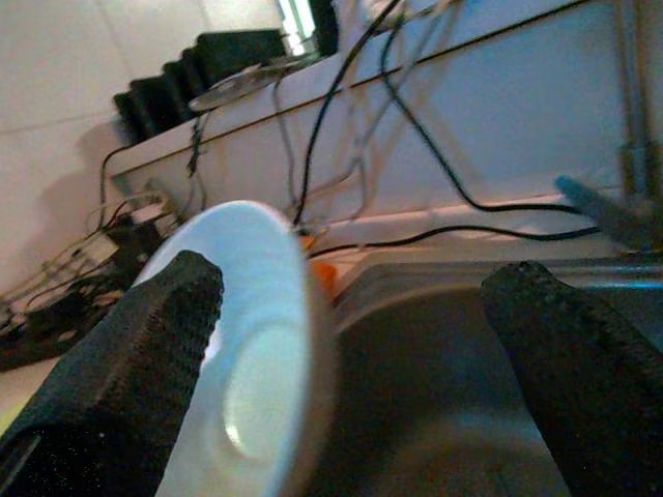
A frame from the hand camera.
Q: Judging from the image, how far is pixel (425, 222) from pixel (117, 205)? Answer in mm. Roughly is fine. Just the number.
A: 690
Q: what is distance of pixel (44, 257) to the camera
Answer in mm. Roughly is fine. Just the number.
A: 802
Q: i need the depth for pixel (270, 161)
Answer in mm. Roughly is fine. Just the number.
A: 594
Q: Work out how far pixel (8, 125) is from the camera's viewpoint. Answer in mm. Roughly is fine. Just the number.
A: 773
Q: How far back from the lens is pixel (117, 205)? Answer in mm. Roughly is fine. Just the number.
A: 879
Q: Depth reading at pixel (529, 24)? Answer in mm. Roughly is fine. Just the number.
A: 351
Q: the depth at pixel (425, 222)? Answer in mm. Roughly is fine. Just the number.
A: 494
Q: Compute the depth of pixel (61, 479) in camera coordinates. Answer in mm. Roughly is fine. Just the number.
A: 53
